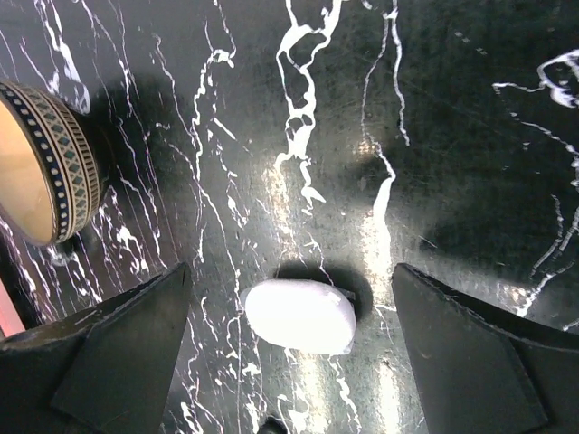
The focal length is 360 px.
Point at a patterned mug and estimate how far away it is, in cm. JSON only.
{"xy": [52, 174], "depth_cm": 20.5}
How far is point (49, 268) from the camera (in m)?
0.43
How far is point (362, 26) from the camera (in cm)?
13.7
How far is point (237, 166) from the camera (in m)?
0.20
